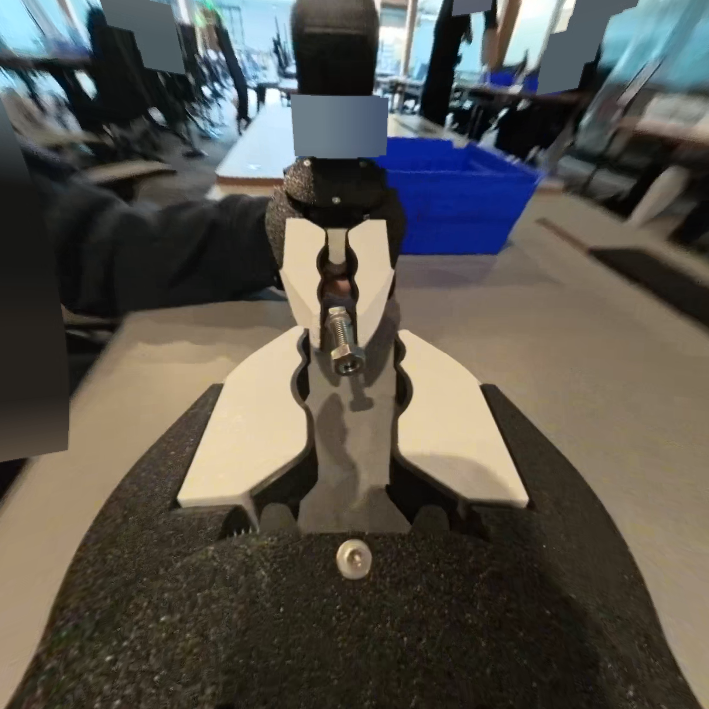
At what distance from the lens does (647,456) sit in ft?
0.673

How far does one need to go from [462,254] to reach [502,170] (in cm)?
13.0

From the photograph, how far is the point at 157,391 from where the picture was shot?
222 millimetres

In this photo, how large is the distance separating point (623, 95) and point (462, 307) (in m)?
4.102

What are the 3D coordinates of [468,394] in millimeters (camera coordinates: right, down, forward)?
(34, 12, 88)

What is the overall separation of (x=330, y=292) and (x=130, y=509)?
20.9 centimetres

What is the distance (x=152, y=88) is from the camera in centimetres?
258.9

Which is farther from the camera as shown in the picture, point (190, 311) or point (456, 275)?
point (456, 275)

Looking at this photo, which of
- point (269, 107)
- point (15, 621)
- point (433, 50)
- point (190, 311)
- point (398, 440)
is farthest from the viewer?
point (433, 50)

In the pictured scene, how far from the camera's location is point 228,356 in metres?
0.251

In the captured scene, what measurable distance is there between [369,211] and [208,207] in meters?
0.158

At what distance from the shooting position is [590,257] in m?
0.437

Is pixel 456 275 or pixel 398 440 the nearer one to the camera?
pixel 398 440

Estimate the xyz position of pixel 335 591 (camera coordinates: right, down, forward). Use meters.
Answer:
(-0.003, 0.036, 0.045)

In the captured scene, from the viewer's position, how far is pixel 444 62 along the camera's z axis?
7.088 feet

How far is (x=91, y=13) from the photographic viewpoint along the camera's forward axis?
200.4 centimetres

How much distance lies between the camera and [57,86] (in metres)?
2.766

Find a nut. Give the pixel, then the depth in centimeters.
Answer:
[348,358], 14.4 centimeters
